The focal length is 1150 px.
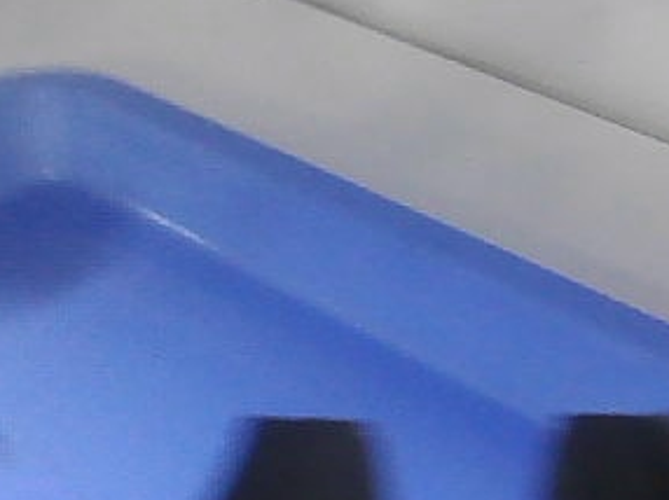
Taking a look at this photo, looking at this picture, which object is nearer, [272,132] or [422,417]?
[422,417]

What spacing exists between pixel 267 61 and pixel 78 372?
19.5 cm

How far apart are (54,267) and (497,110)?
180mm

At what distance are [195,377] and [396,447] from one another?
0.059 metres

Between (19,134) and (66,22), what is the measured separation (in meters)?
0.136

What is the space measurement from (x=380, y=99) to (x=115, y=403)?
7.34 inches

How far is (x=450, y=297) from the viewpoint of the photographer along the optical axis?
30.9 cm

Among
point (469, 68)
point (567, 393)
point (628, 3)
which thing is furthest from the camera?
point (469, 68)

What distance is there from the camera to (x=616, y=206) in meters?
0.389

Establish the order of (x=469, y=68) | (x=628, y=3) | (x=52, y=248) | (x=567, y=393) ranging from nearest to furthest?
(x=567, y=393)
(x=52, y=248)
(x=628, y=3)
(x=469, y=68)

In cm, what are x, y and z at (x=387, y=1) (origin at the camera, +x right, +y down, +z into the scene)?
(2.3, -10.8, 49.6)

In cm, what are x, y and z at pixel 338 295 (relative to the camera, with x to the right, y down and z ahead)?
(0.1, 1.3, 33.3)

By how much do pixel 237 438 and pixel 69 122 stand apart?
0.447 ft

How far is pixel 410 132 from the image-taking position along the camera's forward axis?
16.95 inches

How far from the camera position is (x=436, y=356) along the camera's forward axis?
1.036 feet

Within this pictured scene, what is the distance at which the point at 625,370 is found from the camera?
28.1 cm

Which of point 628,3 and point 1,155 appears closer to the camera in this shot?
point 1,155

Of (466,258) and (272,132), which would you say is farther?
(272,132)

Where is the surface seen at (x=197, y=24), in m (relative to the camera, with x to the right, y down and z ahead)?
(-0.058, -0.097, 0.502)

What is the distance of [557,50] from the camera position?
1.461 feet

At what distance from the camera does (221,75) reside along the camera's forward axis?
1.525 feet

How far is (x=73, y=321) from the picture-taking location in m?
0.336

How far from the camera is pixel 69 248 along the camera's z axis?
36.2cm
